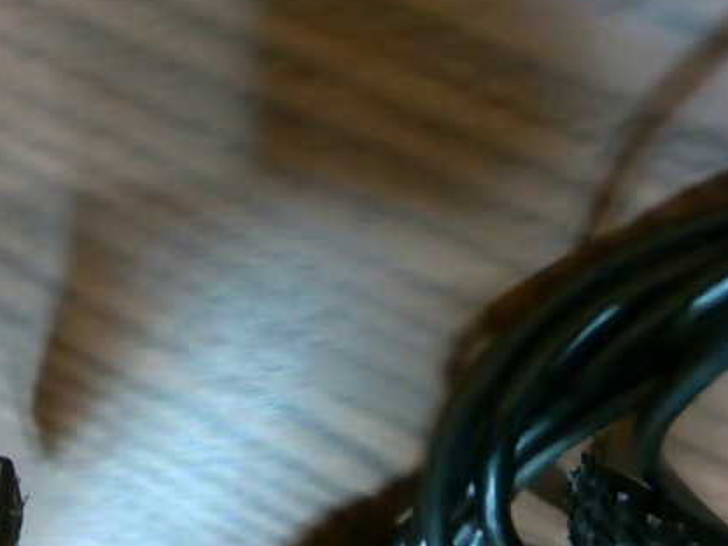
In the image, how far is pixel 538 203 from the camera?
7.6 centimetres

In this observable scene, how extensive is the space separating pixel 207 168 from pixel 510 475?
2.44 inches

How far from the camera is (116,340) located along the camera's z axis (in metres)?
0.086

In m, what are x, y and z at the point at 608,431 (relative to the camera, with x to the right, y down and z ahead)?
(0.036, 0.023, 0.087)

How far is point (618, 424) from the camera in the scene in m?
0.085

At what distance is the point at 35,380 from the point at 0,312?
0.013 metres

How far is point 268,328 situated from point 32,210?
0.124ft

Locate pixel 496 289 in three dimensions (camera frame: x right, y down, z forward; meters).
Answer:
(0.018, 0.002, 0.081)

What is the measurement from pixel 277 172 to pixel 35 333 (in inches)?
1.90

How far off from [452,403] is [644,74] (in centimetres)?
5.0

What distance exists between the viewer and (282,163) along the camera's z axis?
0.074m

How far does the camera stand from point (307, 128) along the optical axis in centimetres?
7.2

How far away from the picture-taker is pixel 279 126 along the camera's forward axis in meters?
0.071

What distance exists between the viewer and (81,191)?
75 mm

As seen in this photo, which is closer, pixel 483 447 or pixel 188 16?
pixel 188 16

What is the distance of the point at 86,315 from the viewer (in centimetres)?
8.4

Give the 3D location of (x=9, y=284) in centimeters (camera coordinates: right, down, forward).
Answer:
(-5.4, 0.2, 8.2)

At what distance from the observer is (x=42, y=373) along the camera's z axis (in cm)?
8.9

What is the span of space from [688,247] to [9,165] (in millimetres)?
90

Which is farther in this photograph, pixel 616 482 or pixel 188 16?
pixel 616 482
